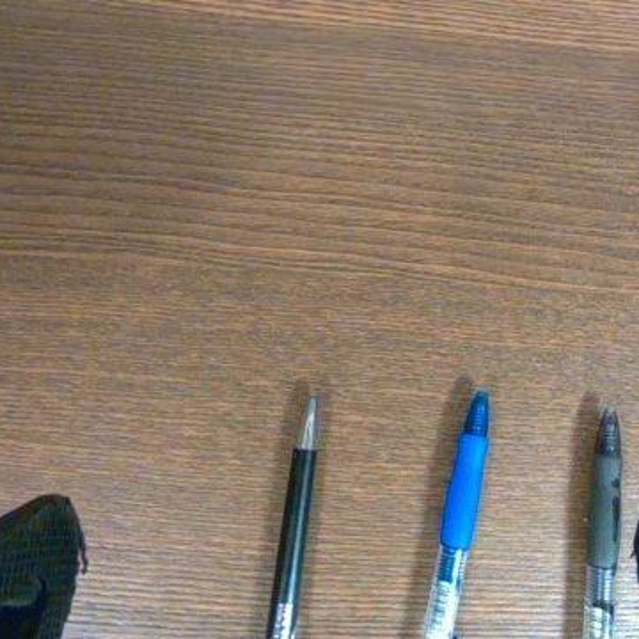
### What left-right shift would put the TCP in line with the blue pen in inches? Digits only. Positive means right.
1.4

### Is the glossy black plastic marker at (299, 497) found on the right side of the jaws from the camera's view? Write 1 for yes and 0 for no.
0

### What's the along-axis gap between the gripper tips and the glossy black plastic marker at (299, 497) in inches? Digits only.
3.6

### In the direction the gripper is pointing, how far off is the blue pen in inches? Digits only.
3.5

